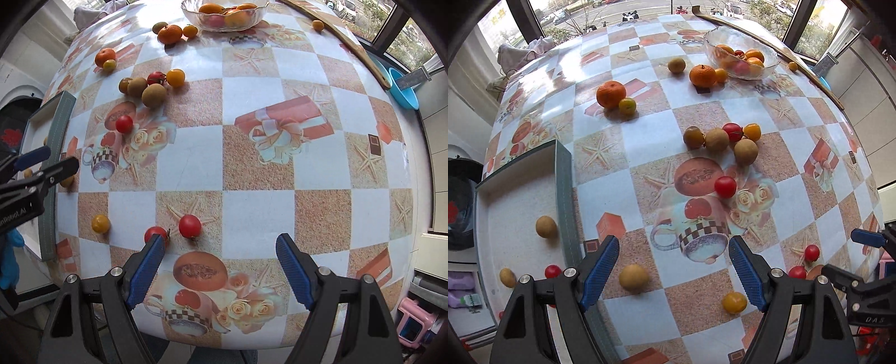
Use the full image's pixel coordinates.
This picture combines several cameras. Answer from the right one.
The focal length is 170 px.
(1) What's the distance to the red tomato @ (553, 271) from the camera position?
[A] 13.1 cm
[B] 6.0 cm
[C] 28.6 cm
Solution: [A]
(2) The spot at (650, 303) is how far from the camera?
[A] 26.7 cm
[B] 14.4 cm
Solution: [B]
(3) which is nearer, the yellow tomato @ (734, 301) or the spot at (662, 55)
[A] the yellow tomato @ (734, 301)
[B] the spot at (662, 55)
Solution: [A]
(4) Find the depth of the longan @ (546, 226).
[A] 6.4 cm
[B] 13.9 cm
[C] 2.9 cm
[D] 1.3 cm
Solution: [B]
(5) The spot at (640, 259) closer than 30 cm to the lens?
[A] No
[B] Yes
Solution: [B]
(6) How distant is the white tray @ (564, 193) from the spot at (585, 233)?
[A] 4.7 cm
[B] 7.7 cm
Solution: [A]
